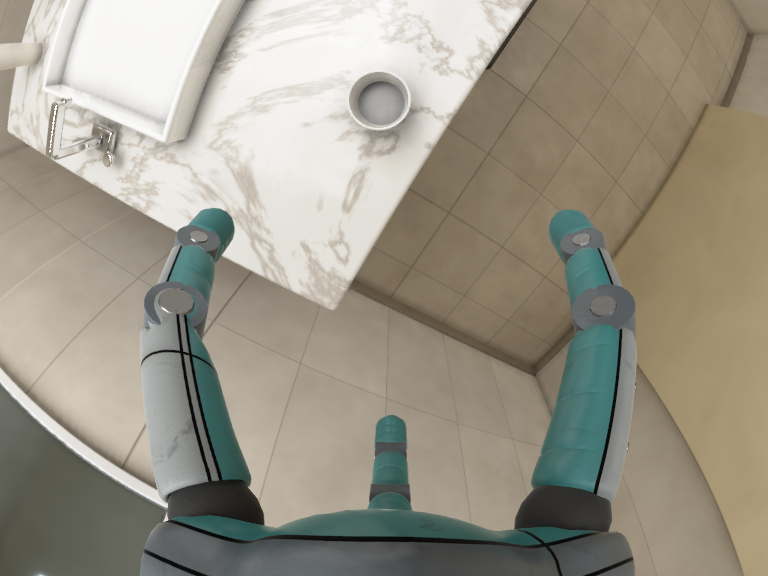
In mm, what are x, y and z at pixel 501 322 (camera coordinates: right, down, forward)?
(612, 180, 1553)

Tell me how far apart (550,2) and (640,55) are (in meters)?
0.51

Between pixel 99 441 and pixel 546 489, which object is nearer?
pixel 546 489

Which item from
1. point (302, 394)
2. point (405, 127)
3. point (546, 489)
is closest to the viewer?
point (546, 489)

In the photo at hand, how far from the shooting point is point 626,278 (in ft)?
3.90

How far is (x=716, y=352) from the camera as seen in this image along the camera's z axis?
2.093 ft

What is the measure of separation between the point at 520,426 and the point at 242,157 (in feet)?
4.62

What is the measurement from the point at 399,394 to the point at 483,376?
55.2cm

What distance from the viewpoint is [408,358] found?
3.993ft

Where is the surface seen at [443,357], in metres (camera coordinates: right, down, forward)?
(0.263, 0.307, 1.349)

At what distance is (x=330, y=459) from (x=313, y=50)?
84.6 cm

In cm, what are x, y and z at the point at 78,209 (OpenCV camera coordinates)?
(-119.1, -30.6, 78.3)

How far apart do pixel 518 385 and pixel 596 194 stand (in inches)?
40.61

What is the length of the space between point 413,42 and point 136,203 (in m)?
0.53

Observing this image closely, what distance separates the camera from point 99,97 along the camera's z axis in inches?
12.53

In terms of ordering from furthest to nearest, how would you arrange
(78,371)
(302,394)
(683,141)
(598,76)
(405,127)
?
1. (683,141)
2. (598,76)
3. (302,394)
4. (78,371)
5. (405,127)

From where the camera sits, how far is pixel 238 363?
2.598 feet

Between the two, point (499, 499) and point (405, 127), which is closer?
point (405, 127)

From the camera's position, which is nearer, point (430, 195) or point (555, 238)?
point (555, 238)

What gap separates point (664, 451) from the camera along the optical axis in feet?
2.45

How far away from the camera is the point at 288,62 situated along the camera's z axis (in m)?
0.34

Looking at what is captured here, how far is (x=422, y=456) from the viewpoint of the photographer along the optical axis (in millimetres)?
859

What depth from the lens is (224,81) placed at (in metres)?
0.35
